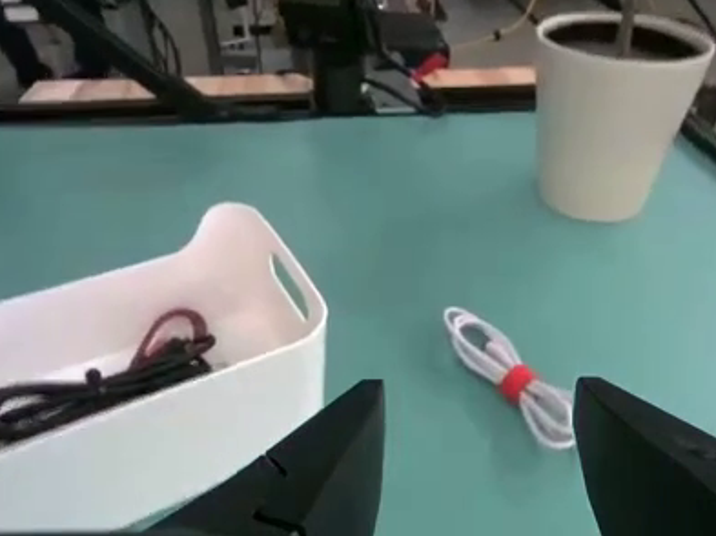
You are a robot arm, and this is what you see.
How far is it, along the gripper's heading, from the fingertips to the white pot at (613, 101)?
[A] 35 cm
[B] 17 cm
A
How far does the white pot sit to either side of the jaws?
[A] right 11 cm
[B] left 11 cm
A
What's the image-vertical offset of the white pot from the gripper's line in the wrist camera?
[A] down 5 cm
[B] up 5 cm
B
